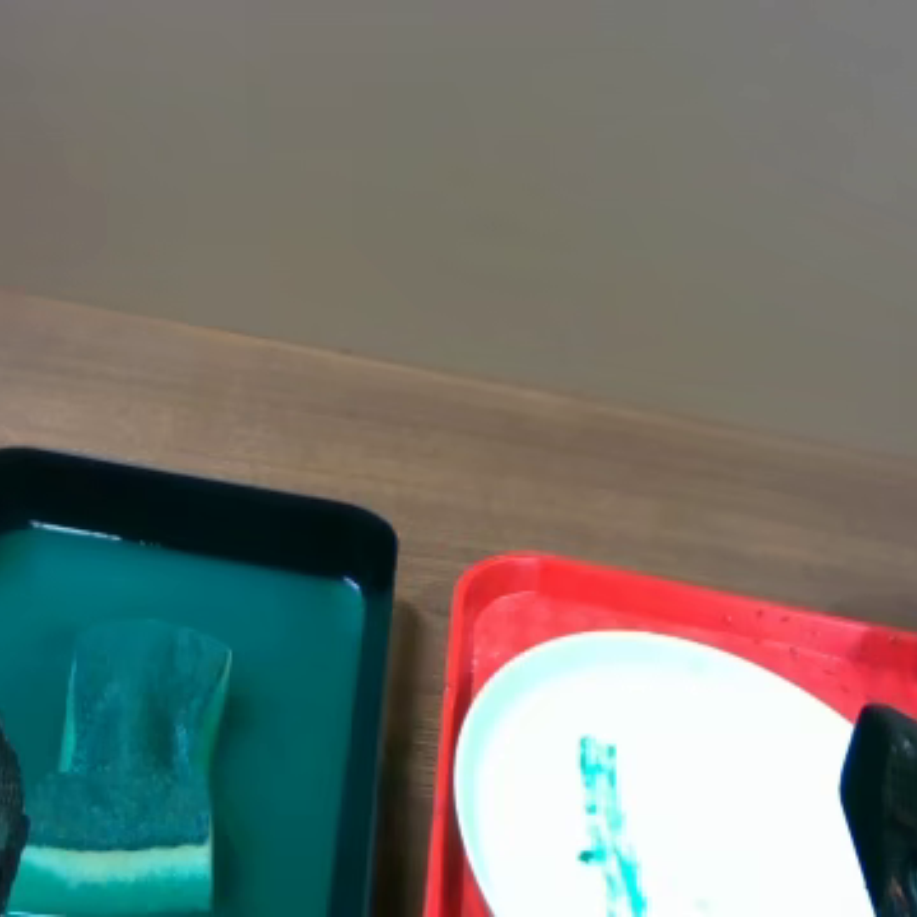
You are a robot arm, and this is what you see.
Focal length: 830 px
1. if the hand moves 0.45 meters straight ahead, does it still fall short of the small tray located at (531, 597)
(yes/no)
no
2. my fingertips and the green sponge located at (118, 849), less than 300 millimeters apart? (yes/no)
yes
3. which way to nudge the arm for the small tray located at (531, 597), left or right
right
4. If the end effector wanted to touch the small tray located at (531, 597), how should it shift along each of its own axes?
right 0.047 meters, then down 0.164 meters, then forward 0.261 meters
